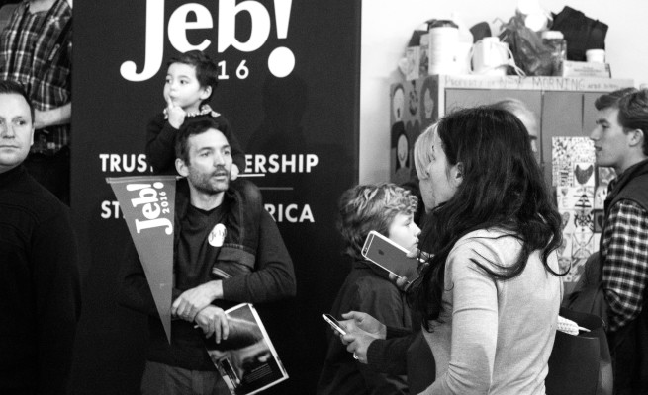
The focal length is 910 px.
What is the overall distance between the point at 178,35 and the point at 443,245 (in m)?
2.28

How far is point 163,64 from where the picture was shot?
3863mm

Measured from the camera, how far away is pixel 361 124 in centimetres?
529

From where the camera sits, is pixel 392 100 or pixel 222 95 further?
pixel 392 100

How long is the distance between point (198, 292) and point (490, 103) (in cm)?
199

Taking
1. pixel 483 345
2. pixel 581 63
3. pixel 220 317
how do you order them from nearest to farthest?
pixel 483 345, pixel 220 317, pixel 581 63

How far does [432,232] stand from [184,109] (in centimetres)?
174

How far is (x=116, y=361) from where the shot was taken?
3867 millimetres

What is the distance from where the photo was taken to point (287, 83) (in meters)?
3.81

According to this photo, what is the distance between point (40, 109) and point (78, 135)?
0.37m

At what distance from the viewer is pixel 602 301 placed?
3.03 meters

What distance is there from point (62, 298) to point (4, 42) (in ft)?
6.94

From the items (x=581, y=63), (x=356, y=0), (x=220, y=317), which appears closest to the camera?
(x=220, y=317)

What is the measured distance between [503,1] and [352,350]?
11.4 ft

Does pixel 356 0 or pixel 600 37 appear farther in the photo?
pixel 600 37

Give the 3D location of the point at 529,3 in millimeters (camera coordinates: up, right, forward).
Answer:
(1055, 1117, 4957)

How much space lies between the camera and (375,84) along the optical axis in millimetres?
5297

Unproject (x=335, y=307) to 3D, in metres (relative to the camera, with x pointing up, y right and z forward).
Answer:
(-0.37, 0.04, 3.03)

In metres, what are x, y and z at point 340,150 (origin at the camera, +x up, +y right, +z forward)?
(0.19, 0.07, 3.77)

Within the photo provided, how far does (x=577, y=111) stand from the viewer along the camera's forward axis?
15.1ft

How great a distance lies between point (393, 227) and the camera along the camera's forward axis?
3061 mm

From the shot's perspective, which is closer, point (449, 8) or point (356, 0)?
point (356, 0)

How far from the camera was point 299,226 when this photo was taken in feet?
12.4
